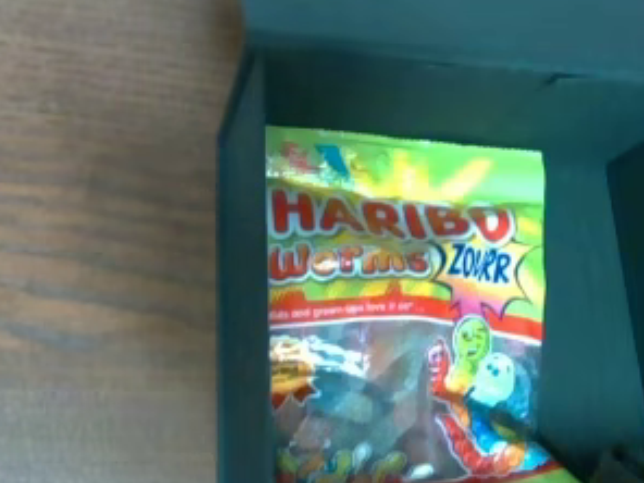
The camera depth at pixel (275, 196) is 0.30 metres.
The camera depth at pixel (142, 33) is 0.32 metres.
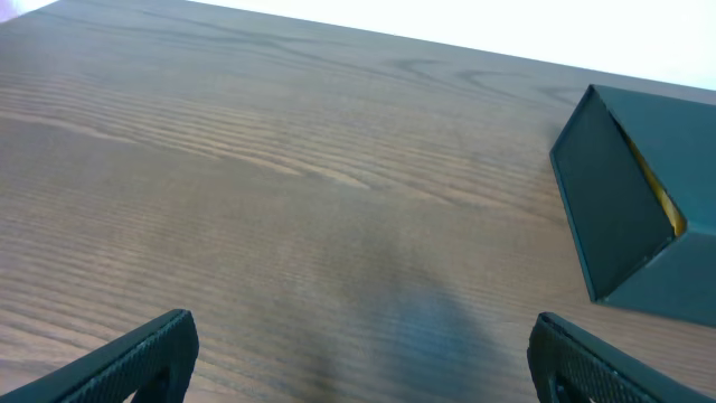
The camera depth at pixel (341, 130) is 0.38 metres.
The camera depth at pixel (420, 33) is 0.56 metres.
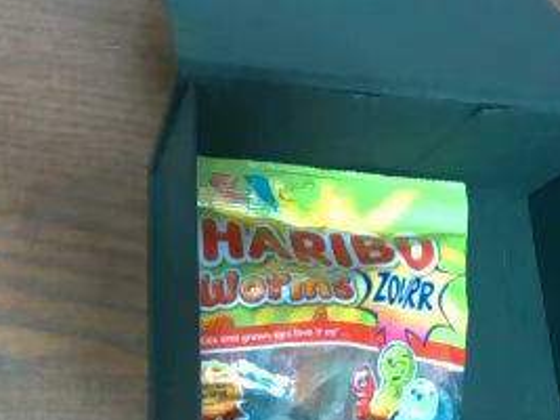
The camera depth at pixel (42, 303) is 0.28 metres.
The camera depth at pixel (137, 66) is 0.33 metres.
